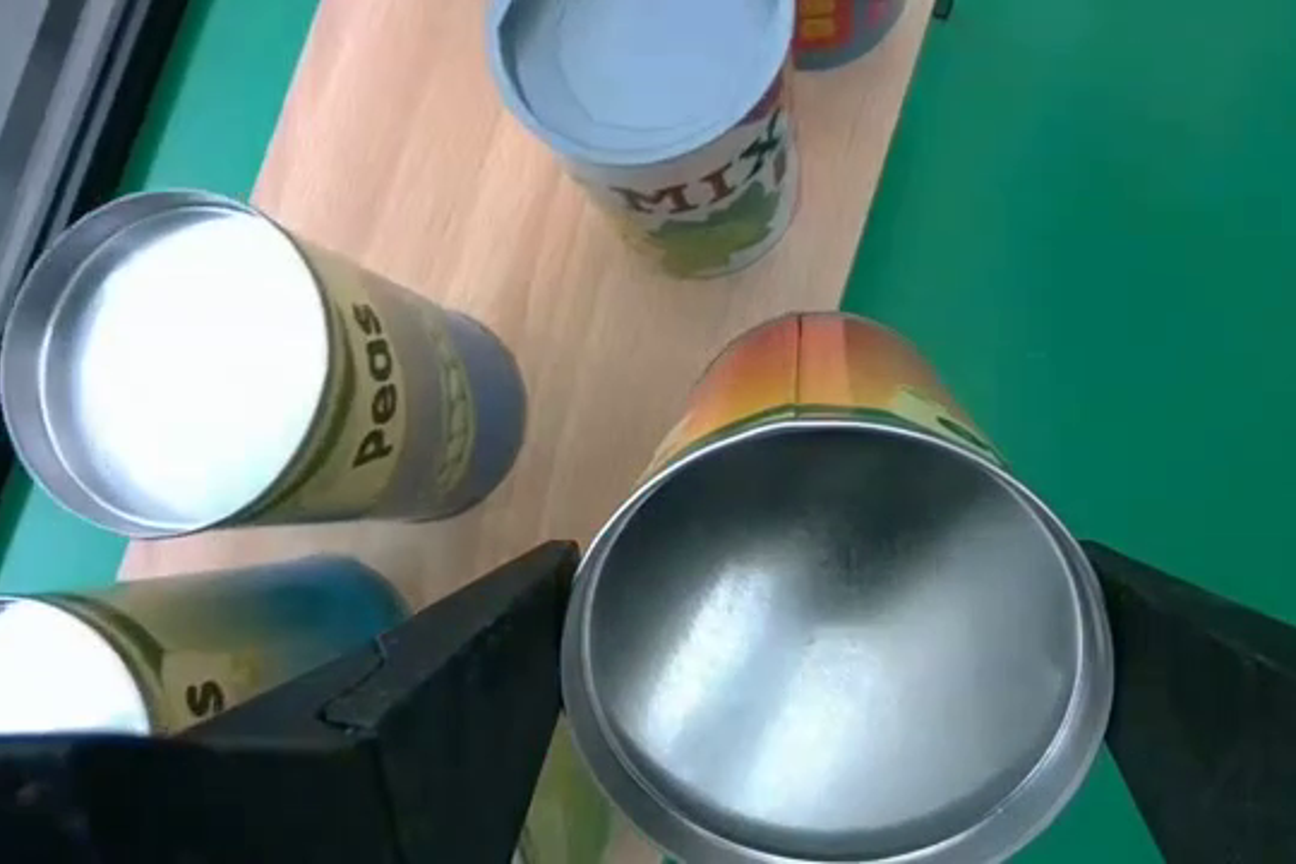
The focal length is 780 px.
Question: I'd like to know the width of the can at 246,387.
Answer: 2.4 in

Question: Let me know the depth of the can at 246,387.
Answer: 5.8 in

